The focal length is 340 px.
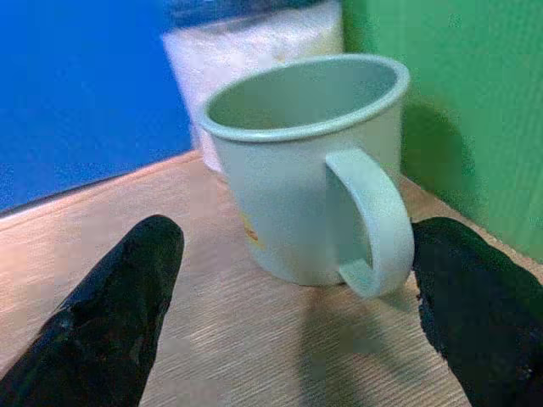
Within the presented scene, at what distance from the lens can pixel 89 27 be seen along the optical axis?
230mm

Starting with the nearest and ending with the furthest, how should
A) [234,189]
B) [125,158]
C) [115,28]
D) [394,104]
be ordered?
[394,104]
[234,189]
[115,28]
[125,158]

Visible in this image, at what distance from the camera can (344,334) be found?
0.436ft

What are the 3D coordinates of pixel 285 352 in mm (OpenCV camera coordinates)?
(5, 59, 132)

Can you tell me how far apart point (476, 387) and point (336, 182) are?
0.066 meters

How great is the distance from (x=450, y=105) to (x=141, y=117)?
218 millimetres

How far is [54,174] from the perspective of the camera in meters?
0.272

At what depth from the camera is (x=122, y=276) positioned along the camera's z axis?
0.233 feet

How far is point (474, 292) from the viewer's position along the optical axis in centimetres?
6.9

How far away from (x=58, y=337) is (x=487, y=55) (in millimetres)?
158

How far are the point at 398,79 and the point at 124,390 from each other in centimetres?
12.3

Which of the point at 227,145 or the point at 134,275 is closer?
the point at 134,275

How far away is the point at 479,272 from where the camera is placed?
0.069 meters

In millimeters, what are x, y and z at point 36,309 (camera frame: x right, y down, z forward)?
(-122, 57, 177)

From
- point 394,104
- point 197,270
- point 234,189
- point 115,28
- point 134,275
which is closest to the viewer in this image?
point 134,275

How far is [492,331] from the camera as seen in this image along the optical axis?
0.066 meters

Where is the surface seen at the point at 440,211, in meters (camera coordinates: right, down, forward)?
(0.087, 0.006, 0.176)

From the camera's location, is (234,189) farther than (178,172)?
No

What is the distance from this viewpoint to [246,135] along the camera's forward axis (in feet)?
0.360

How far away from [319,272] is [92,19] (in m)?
0.222

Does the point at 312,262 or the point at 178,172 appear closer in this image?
the point at 312,262

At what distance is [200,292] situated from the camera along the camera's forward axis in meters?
0.162

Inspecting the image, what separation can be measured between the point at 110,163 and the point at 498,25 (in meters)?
0.269
